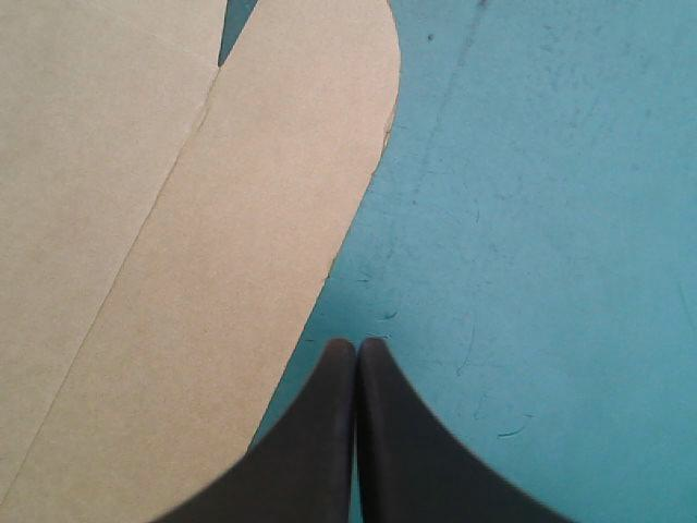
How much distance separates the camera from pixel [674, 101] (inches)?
11.9 in
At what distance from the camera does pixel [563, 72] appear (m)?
0.300 m
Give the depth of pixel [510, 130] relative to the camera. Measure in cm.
29.6 cm
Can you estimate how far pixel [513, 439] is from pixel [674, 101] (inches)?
8.1 in
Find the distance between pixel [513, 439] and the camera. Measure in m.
0.281 m
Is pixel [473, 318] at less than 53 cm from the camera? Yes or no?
Yes
